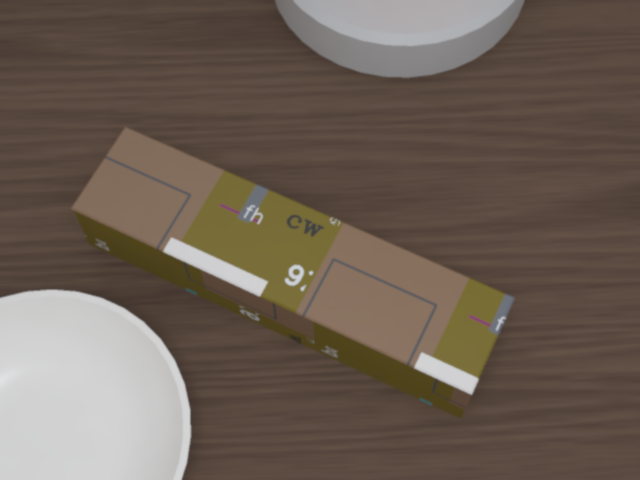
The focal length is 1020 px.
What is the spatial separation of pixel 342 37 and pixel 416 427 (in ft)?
0.627

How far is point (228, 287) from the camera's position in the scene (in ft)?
1.440

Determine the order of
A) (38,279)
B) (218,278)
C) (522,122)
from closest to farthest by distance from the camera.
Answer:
(218,278)
(38,279)
(522,122)

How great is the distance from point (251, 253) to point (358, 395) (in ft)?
0.261

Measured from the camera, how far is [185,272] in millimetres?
449

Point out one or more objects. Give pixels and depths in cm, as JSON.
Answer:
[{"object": "box", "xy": [293, 270], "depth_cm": 43.3}]

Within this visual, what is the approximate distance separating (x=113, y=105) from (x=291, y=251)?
142 millimetres

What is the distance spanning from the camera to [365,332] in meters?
0.421

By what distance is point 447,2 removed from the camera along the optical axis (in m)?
0.497

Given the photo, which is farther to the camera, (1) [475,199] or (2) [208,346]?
(1) [475,199]

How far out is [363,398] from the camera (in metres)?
0.450

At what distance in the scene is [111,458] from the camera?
0.436m

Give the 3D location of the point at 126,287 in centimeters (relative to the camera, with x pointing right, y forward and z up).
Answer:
(-9.0, 47.4, -2.2)

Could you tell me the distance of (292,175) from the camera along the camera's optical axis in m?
0.498

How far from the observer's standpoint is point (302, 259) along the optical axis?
435 millimetres

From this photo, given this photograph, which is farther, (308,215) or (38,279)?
(38,279)

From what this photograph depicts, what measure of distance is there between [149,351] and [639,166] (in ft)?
0.825

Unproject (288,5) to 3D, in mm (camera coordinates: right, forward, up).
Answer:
(-16, 513, 118)
